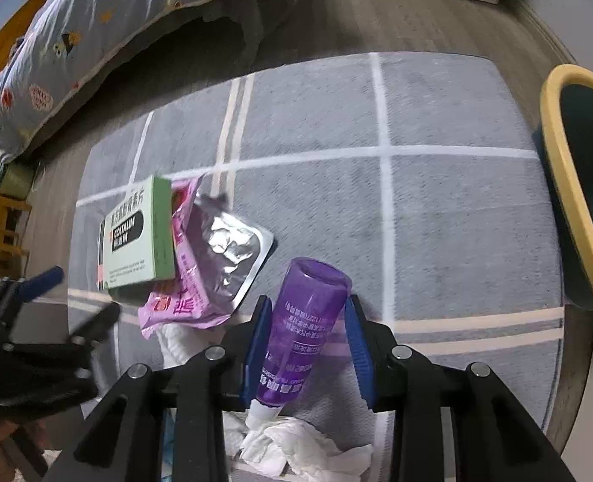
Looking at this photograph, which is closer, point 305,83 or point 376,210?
point 376,210

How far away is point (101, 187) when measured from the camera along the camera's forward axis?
0.252 meters

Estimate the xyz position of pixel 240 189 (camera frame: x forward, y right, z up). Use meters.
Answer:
(0.194, -0.042, 0.039)

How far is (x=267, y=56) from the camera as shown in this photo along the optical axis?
1.720ft

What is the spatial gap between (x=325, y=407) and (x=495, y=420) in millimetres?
129

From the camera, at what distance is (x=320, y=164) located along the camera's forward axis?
17.9 cm

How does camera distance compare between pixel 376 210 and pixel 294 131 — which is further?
pixel 294 131

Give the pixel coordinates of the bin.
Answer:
(568,201)

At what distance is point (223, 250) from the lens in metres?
0.178

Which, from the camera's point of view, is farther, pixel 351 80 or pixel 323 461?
pixel 351 80

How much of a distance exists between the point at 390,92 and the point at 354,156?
6.7 cm

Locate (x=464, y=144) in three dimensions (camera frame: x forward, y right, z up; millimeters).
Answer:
(150, 118, 69)

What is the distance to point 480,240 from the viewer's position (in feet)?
0.451

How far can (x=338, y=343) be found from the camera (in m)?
0.154

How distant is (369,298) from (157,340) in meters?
0.177

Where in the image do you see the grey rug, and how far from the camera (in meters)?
(440, 226), 0.148 meters

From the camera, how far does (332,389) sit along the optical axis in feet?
0.486

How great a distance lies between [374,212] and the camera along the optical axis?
0.533ft

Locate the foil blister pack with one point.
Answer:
(233, 252)

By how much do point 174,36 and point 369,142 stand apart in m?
1.023
